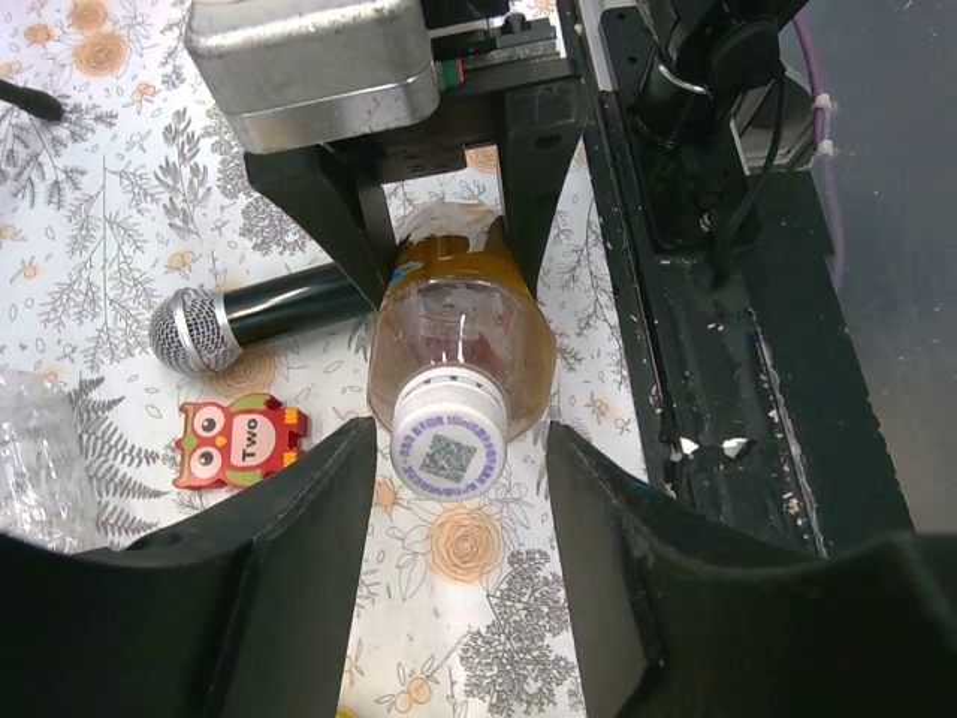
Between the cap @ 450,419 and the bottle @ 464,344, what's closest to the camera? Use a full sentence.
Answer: Between the bottle @ 464,344 and the cap @ 450,419, the nearer to the camera turns out to be the cap.
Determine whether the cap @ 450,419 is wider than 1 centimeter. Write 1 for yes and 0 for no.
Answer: 1
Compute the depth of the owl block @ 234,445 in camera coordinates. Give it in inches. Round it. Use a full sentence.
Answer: In camera coordinates, the owl block @ 234,445 has a depth of 13 inches.
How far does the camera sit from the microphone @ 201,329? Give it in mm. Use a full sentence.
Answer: The estimated depth of the microphone @ 201,329 from the camera is 316 millimeters.
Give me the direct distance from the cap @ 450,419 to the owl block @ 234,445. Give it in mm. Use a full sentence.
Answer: The actual distance between the cap @ 450,419 and the owl block @ 234,445 is close to 227 millimeters.
